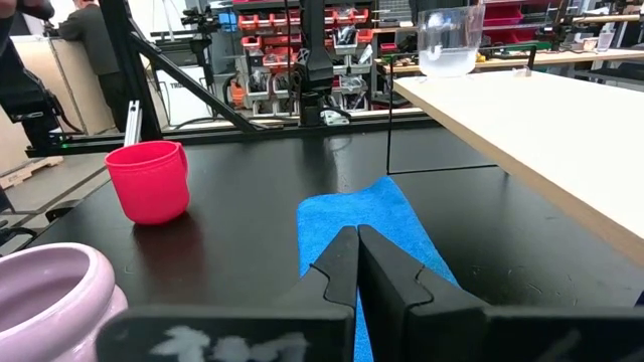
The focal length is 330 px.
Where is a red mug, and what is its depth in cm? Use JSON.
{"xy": [148, 164], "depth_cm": 38.1}
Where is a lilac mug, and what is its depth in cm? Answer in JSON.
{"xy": [84, 301], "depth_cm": 17.2}
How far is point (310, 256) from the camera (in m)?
0.344
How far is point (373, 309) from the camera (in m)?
0.081
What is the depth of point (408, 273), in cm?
7.0
